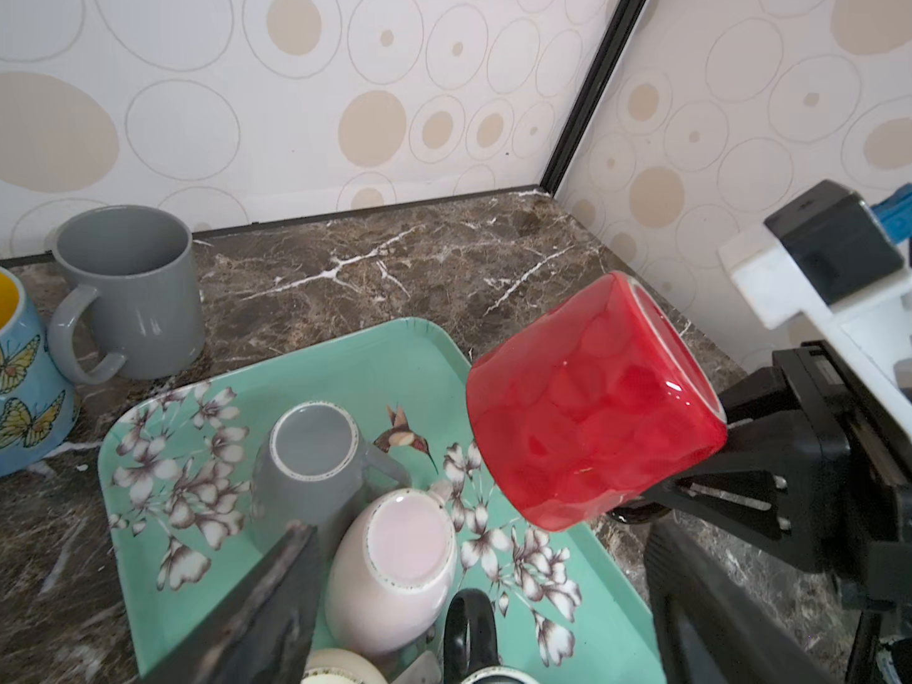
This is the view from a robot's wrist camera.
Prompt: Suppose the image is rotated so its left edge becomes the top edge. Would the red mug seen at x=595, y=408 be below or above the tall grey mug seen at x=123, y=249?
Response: Below

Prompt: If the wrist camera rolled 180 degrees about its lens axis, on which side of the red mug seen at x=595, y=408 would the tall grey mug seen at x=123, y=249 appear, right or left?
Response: Right

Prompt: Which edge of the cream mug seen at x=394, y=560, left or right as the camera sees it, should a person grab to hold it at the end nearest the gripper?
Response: Right

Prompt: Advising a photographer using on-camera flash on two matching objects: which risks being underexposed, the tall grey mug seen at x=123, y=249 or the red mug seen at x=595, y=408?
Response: The tall grey mug

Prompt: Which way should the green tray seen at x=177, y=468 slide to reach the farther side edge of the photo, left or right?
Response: Right

